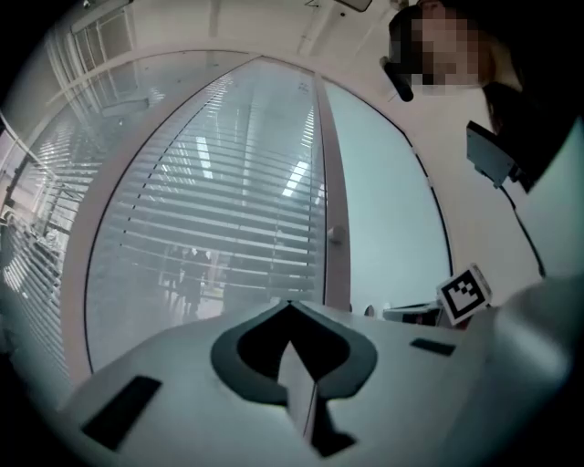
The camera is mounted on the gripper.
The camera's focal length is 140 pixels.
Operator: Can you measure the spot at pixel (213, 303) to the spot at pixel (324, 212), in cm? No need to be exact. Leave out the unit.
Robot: 24
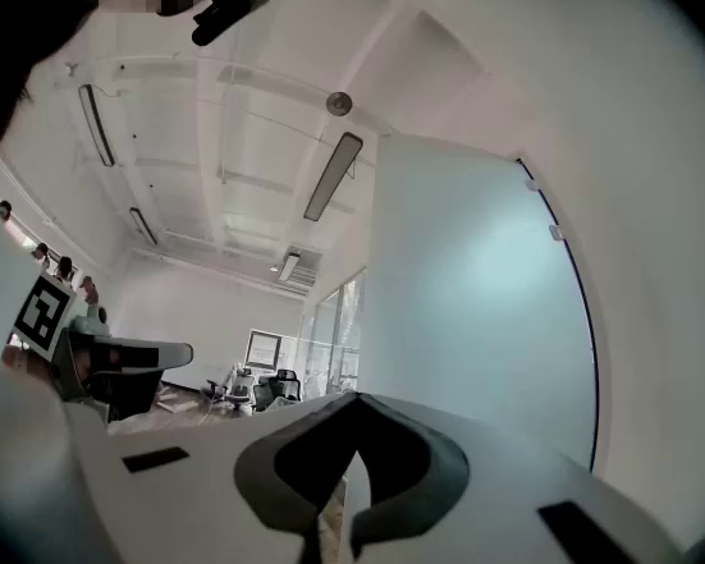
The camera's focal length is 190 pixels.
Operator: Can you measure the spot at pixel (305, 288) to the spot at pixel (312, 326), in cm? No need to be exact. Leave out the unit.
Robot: 159
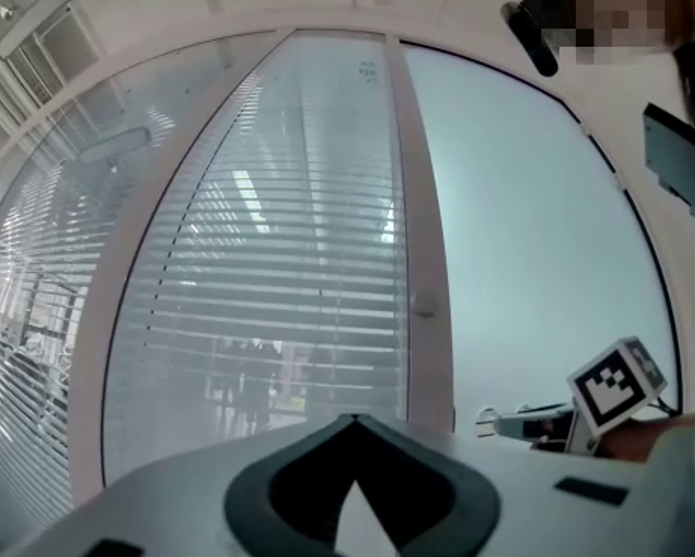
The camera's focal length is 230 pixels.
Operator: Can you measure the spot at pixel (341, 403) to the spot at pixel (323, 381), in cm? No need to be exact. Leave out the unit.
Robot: 3
